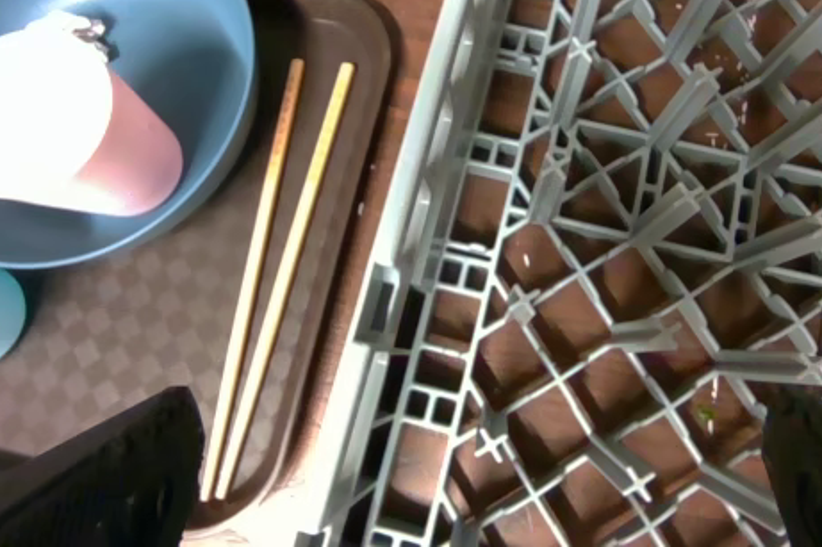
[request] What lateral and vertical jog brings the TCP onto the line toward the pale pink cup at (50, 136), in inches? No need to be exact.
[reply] left by 7, up by 0
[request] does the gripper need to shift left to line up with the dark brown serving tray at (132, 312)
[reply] Yes
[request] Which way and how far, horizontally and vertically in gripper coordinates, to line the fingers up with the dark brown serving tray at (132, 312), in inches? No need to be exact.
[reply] left by 7, down by 4
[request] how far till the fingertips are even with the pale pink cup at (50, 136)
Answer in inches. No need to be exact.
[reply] 6
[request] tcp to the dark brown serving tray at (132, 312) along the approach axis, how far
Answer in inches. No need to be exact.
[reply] 7
